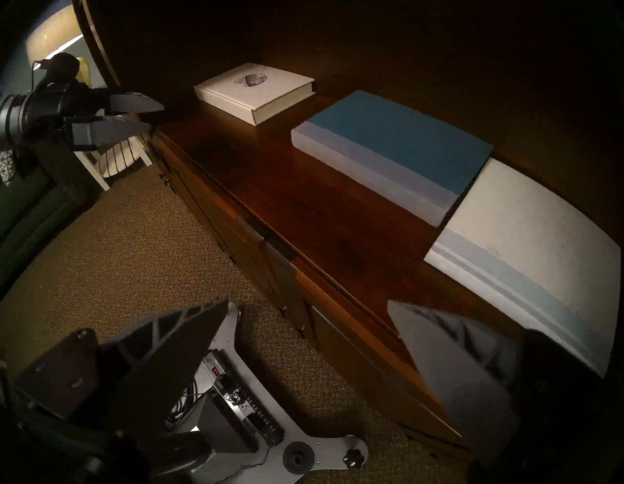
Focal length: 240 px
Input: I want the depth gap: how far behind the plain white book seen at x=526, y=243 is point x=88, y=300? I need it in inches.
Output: 34.9 in
